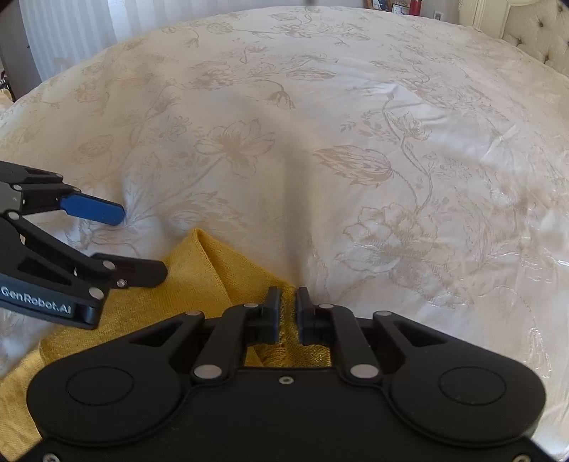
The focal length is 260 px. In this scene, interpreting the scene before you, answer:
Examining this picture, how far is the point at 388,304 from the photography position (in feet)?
0.47

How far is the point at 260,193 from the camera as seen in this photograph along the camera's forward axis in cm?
18.8

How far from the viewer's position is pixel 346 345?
2.71 inches

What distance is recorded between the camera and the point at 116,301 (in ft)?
0.46

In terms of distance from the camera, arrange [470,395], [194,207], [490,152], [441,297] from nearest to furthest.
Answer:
[470,395] → [441,297] → [194,207] → [490,152]

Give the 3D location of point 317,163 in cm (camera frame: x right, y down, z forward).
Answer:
(2.4, -5.5, 20.5)

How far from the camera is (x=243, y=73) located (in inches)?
12.65

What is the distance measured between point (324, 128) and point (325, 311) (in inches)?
7.43

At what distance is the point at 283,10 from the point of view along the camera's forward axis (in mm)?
504

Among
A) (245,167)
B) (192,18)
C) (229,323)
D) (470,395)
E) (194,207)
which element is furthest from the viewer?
(192,18)

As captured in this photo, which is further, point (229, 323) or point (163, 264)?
point (163, 264)

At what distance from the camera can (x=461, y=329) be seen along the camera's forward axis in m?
0.13

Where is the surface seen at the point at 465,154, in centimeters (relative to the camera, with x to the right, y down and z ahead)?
(18.9, -8.4, 22.8)

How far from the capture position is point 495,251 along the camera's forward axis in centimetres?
16.0

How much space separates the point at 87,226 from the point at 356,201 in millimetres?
218

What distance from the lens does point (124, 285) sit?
12.2cm

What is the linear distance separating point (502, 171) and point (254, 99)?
290 mm

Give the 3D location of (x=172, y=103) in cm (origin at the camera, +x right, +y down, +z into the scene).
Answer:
(-13.8, -15.5, 26.9)

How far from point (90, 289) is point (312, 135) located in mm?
208

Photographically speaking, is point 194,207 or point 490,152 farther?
point 490,152

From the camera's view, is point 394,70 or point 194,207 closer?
point 194,207

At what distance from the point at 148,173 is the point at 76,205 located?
0.07 meters

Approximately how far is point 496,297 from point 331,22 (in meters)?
0.66
